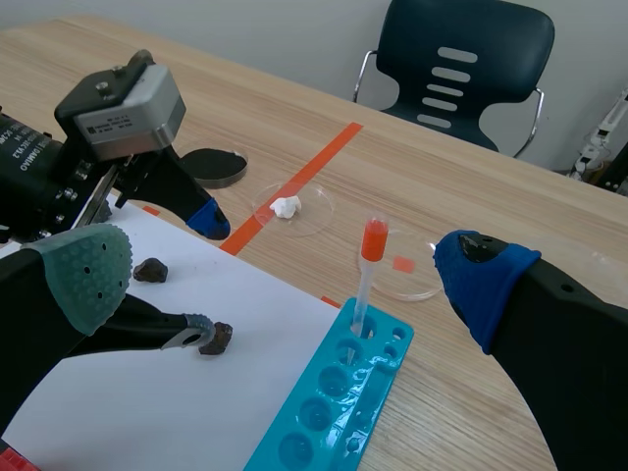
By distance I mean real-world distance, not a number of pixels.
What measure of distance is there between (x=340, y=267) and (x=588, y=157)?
68.08 inches

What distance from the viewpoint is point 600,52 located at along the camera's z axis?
55.13 inches

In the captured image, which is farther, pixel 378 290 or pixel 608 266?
pixel 608 266

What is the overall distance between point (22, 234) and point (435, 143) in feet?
1.724

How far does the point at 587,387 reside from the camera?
0.224 ft

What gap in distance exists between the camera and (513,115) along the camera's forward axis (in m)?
1.615

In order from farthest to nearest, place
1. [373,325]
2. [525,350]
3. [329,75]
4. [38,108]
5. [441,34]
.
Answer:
1. [329,75]
2. [441,34]
3. [38,108]
4. [373,325]
5. [525,350]

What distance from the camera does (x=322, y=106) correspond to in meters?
0.620

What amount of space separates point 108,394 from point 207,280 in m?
0.119

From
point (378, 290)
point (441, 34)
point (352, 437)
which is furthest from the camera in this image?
point (441, 34)

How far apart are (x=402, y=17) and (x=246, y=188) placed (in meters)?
0.821

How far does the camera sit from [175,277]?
35.2cm

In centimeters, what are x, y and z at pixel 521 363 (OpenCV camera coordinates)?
(4.6, 3.0, 8.7)

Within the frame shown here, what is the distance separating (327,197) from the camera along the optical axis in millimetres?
458

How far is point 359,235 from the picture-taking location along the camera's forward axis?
42.0 centimetres

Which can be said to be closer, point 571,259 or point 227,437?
point 227,437

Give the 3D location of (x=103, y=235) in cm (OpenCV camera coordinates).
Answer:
(-5.5, 0.0, 9.7)

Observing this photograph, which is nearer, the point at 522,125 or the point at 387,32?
the point at 387,32

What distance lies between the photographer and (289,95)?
635mm

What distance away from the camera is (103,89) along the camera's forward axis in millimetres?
163

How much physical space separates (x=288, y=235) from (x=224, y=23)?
1418mm

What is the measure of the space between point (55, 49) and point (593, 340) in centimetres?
85.3

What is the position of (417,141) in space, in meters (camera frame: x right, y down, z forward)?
(0.146, -0.138, 0.576)
